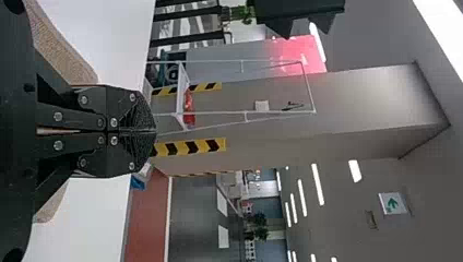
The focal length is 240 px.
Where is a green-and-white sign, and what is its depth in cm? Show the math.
Position in the image: (392, 203)
Opposite edges: (381, 204), (405, 202)
Apparent size = √((405 − 381)² + (204 − 202)²) = 24 px
Real size ≈ 25.1 cm
Depth = focal length × real size / apparent size = 240 × 25.1 / 24 = 251.0 cm
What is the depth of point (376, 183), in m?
3.261
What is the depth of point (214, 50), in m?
2.604
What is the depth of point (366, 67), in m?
3.223
